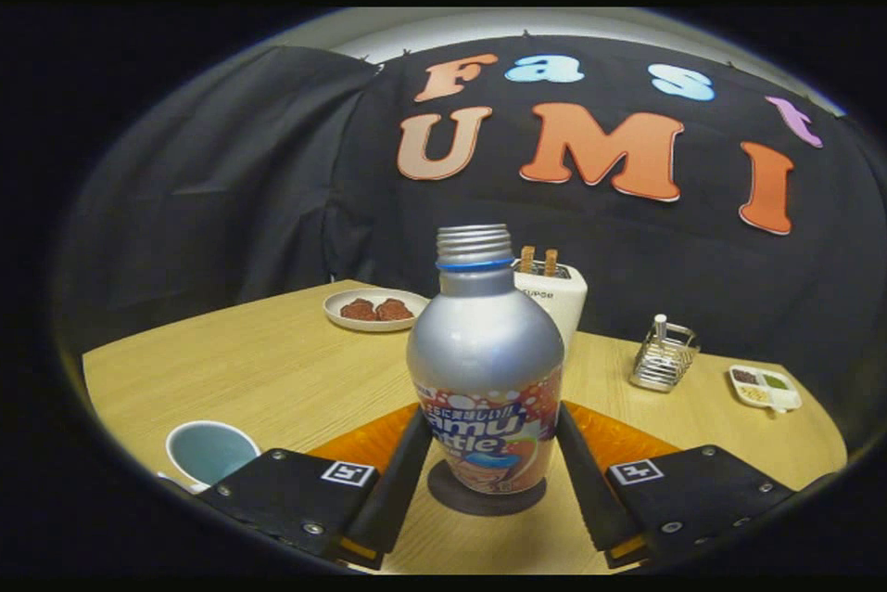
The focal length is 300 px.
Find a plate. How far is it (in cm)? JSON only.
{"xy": [376, 294], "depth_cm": 61.8}
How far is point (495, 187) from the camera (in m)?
0.700
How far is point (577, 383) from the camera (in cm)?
40.0
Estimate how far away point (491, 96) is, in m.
0.618
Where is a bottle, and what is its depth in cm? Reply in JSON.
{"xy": [483, 341], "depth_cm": 10.2}
